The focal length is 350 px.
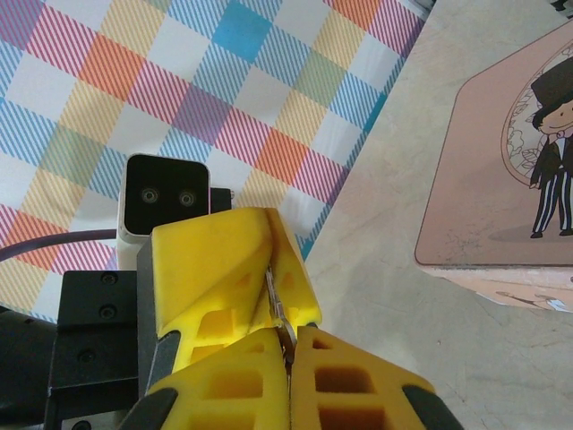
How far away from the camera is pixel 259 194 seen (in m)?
0.722

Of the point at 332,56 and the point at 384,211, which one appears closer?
the point at 384,211

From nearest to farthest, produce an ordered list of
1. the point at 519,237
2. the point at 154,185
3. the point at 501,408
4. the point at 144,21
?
the point at 154,185 → the point at 519,237 → the point at 501,408 → the point at 144,21

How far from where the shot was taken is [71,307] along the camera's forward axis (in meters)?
0.131

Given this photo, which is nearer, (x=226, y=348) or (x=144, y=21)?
(x=226, y=348)

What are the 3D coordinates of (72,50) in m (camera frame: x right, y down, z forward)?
(-0.364, -0.288, 0.605)

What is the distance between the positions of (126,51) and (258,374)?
698mm

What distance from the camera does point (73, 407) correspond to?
121 mm

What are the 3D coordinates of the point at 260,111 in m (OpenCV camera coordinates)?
(-0.044, -0.207, 0.694)

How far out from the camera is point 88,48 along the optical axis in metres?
0.610

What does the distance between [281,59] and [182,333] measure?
2.250 feet

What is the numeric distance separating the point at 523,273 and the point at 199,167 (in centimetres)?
18.7

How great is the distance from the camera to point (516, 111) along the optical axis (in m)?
0.241

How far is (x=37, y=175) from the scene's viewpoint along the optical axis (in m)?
0.625

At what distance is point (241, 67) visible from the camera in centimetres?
67.2

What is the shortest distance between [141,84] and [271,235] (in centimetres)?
65.1

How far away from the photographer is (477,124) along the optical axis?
27.0cm

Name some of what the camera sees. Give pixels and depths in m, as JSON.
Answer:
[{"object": "key", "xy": [277, 309], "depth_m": 0.090}, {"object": "pink tin", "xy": [510, 161], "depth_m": 0.227}]
